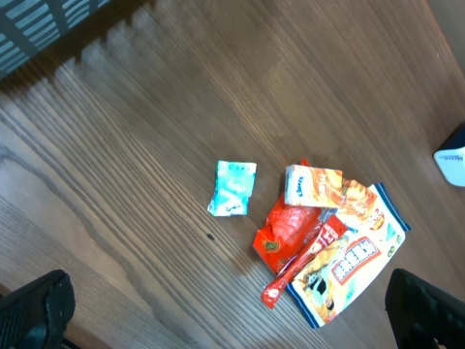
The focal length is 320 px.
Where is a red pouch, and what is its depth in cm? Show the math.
Pixel: (289, 229)
Opposite edges: (269, 213), (302, 245)
Size in the image = sqrt((302 - 269)^2 + (245 - 213)^2) = 46 px
True size ≈ 6.6 cm
Depth = focal length * true size / size in the image = 320 * 6.6 / 46 = 45.9 cm
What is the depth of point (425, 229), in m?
0.567
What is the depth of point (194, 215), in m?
0.421
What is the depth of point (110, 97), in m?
0.370
